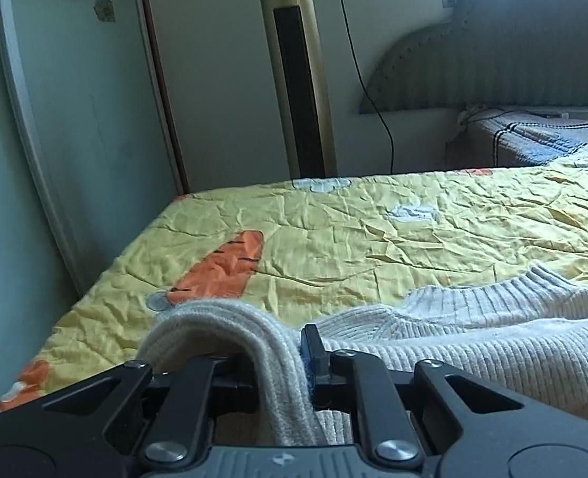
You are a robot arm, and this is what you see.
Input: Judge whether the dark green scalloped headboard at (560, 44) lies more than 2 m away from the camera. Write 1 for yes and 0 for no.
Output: 0
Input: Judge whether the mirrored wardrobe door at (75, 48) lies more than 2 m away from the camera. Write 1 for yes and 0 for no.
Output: 0
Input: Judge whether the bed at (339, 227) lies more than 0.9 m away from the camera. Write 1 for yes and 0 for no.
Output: 0
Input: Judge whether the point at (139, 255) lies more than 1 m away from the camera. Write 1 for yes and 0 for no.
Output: 0
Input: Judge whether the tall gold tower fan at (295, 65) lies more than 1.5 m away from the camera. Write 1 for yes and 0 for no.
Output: 0
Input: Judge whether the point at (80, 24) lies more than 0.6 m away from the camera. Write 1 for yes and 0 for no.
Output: 1
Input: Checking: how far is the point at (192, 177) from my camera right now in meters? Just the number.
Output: 1.609
